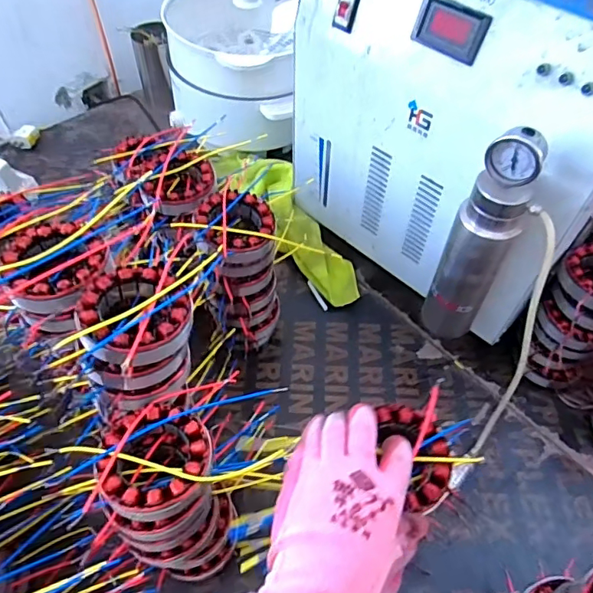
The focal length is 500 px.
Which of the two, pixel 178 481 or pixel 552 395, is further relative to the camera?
pixel 552 395

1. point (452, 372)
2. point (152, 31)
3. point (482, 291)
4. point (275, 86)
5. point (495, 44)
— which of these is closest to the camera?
point (495, 44)

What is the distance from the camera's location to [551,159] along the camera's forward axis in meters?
0.449

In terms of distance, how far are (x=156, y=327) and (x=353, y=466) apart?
178 millimetres

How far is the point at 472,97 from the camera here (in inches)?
18.59

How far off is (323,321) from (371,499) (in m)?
0.419

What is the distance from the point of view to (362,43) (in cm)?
52.2

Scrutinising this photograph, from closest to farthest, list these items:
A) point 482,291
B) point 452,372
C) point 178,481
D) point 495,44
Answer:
point 178,481
point 495,44
point 482,291
point 452,372

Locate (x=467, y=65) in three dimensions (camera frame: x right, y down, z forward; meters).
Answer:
(0.158, -0.214, 0.460)

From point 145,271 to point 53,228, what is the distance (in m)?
0.103

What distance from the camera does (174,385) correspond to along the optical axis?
1.435ft

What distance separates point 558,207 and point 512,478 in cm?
32.1

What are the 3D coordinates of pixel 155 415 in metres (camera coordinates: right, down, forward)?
(-0.117, 0.099, 0.412)

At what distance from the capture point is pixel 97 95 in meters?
1.098

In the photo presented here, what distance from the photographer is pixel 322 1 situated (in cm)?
53.2

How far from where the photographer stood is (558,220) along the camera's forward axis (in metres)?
0.474

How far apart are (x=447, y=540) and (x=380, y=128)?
469 mm

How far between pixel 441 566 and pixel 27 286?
1.614ft

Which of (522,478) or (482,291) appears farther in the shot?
(522,478)

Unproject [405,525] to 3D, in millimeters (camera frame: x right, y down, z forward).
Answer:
(78, 163, 354)

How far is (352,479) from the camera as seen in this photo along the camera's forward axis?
0.314 meters

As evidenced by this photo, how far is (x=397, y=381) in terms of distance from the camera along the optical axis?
66.3cm

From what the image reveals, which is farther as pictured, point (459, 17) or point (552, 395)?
point (552, 395)
